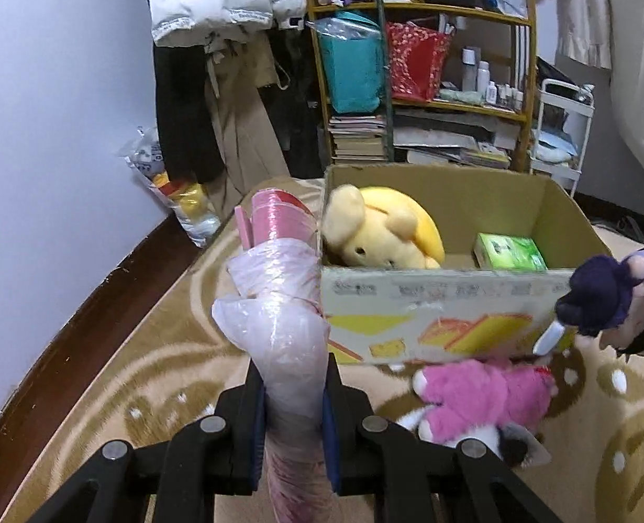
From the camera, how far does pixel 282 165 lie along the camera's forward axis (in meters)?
1.05

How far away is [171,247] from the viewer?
1.20 meters

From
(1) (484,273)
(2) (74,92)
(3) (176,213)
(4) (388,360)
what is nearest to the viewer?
(1) (484,273)

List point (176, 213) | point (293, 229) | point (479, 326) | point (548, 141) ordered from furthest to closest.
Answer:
point (176, 213) > point (548, 141) > point (479, 326) > point (293, 229)

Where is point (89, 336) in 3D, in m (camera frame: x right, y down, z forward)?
(-0.789, 0.250, 0.876)

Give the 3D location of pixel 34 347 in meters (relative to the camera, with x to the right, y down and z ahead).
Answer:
(-0.894, 0.258, 0.685)

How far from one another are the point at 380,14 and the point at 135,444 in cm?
106.1

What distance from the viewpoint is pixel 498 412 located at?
190 millimetres

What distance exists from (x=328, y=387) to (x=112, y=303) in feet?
3.78

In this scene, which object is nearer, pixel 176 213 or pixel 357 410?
pixel 357 410

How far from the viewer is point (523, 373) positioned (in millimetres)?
201

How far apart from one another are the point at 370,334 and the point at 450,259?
16.9 cm

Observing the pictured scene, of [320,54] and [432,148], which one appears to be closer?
[320,54]

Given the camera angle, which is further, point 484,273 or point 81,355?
point 81,355

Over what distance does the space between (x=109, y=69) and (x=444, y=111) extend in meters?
1.11

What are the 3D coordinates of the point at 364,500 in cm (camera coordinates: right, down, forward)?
(3.4, 16.7, 18.2)

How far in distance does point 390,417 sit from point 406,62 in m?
0.95

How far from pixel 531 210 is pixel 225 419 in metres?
0.35

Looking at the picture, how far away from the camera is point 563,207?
0.26 metres

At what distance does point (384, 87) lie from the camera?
2.810 feet

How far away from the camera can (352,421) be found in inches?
3.16

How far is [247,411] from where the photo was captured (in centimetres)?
8.2

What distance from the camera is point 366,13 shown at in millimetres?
751
